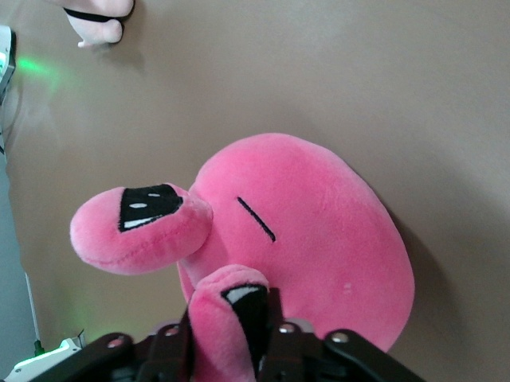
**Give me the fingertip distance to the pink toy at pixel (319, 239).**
Around 6.0 cm.

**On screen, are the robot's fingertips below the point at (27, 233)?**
Yes.

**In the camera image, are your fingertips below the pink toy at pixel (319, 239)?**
Yes.

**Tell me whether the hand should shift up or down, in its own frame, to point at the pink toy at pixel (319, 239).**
Up.

